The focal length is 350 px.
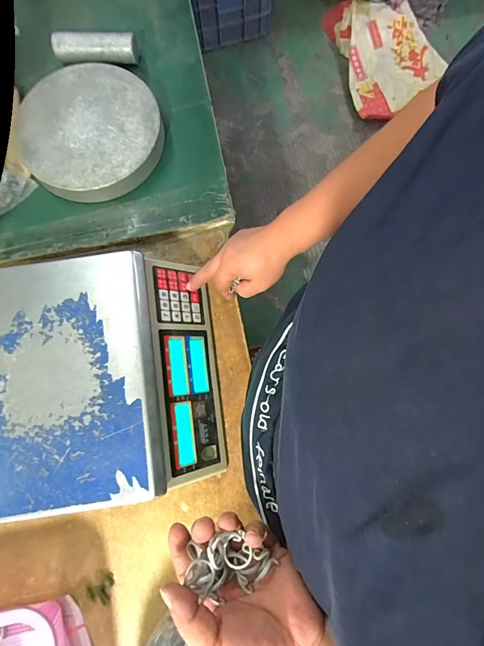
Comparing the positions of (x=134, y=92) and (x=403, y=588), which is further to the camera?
(x=134, y=92)

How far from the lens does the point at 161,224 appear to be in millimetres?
512

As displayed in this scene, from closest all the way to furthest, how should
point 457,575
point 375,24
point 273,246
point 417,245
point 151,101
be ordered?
point 457,575
point 417,245
point 273,246
point 151,101
point 375,24

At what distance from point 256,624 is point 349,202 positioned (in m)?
0.35

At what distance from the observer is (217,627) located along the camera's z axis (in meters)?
0.23

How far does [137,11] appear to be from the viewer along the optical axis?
587 millimetres

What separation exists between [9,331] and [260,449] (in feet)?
1.04

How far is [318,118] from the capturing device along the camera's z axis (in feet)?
4.49

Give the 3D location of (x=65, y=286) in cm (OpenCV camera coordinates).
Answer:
(-20.6, -4.3, 40.9)

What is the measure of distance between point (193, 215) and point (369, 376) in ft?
1.44

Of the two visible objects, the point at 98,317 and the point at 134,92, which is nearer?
the point at 98,317

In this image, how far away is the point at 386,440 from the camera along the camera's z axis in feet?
0.42

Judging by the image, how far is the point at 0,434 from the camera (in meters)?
0.38

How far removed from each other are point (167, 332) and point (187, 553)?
0.24 meters

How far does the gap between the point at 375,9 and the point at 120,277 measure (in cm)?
162.4

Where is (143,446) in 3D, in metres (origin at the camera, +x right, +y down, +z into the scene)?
(-0.107, 0.133, 0.378)

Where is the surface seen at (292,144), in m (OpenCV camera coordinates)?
(0.195, -0.692, 1.359)

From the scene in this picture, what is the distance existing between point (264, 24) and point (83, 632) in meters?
1.82

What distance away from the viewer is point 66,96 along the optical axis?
51.4 cm

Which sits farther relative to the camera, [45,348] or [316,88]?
[316,88]

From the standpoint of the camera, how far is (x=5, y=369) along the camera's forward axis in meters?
0.39

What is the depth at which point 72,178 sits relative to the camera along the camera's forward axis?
0.49m

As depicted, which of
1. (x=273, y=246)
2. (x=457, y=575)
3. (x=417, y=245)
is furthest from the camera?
(x=273, y=246)
